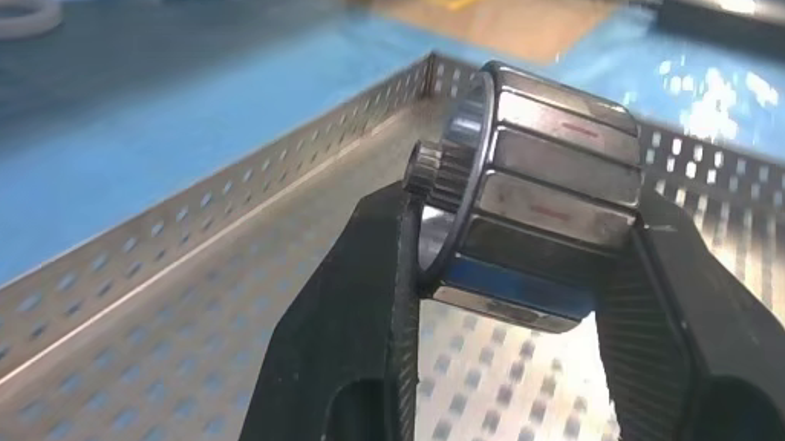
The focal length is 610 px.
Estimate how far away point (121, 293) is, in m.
0.27
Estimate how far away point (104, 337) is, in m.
0.25
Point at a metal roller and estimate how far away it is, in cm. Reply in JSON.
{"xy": [527, 184], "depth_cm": 7.7}
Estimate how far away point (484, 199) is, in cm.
7.7
